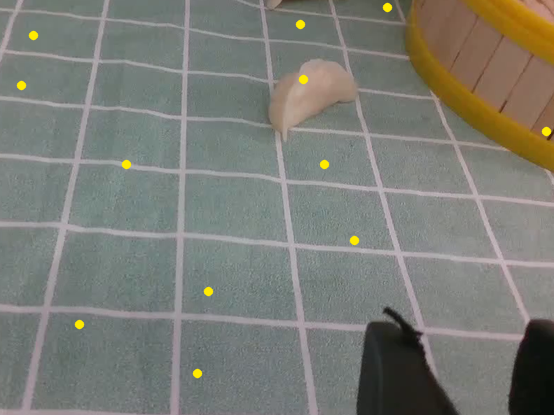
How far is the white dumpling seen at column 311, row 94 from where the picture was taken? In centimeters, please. around 32.9 centimeters
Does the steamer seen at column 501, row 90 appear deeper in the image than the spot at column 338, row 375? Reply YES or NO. YES
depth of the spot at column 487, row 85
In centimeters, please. around 33.8 centimeters
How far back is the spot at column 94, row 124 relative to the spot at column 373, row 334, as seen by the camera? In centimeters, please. around 18.7 centimeters
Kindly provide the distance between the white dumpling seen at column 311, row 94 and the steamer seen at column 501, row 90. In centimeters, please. around 9.6 centimeters
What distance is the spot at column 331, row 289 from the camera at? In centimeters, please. around 25.7 centimeters
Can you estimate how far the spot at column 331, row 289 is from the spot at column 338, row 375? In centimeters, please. around 3.8 centimeters
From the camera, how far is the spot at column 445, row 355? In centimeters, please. around 24.7 centimeters
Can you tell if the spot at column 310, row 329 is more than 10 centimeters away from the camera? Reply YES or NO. YES
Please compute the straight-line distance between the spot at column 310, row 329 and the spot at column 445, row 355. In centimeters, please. around 5.2 centimeters
